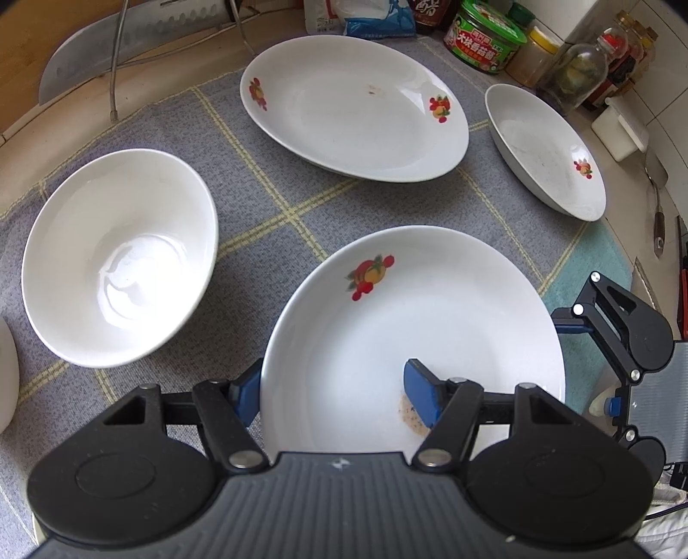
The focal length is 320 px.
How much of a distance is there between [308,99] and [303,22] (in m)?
0.180

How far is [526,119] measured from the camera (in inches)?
12.02

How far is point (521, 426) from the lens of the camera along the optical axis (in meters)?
0.068

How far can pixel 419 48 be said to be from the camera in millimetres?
319

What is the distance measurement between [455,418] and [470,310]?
11.6 cm

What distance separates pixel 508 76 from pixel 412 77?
0.842 feet

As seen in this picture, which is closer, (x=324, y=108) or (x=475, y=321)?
(x=475, y=321)

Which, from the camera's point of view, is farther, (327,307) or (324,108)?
(324,108)

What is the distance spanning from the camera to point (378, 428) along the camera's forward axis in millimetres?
152

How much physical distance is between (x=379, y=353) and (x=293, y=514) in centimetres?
12.4

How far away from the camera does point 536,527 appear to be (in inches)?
1.37

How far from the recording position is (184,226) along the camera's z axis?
16.0 centimetres

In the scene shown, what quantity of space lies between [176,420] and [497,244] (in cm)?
25.1

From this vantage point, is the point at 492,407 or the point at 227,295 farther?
the point at 227,295

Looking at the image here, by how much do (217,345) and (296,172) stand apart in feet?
0.426

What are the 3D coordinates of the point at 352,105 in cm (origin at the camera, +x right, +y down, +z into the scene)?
(1.1, -15.9, 24.7)

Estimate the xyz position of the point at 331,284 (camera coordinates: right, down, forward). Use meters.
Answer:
(-0.004, -0.002, 0.154)

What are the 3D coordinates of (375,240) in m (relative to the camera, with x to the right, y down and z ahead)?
(0.018, -0.024, 0.159)

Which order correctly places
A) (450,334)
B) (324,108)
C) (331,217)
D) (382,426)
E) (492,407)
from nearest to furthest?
(492,407) < (382,426) < (450,334) < (331,217) < (324,108)

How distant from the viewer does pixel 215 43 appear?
0.823ft

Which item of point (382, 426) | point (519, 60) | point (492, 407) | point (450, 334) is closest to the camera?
point (492, 407)

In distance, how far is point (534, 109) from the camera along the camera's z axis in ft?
0.988

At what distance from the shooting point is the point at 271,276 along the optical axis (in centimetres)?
19.0
